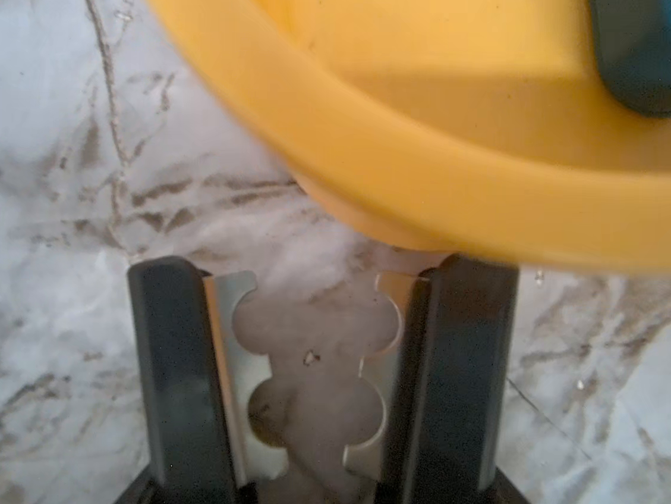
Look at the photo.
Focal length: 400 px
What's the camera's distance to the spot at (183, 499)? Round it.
7 centimetres
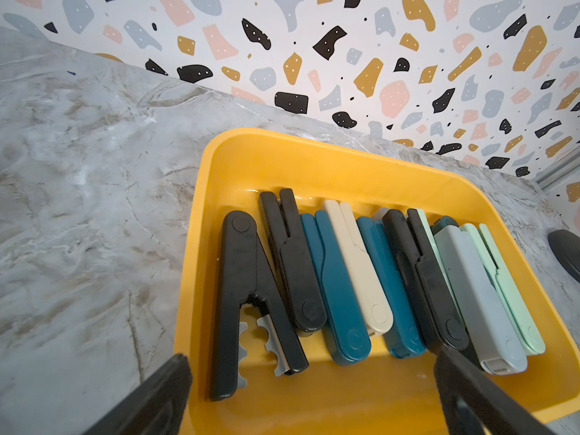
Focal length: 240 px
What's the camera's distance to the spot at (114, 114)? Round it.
29 centimetres
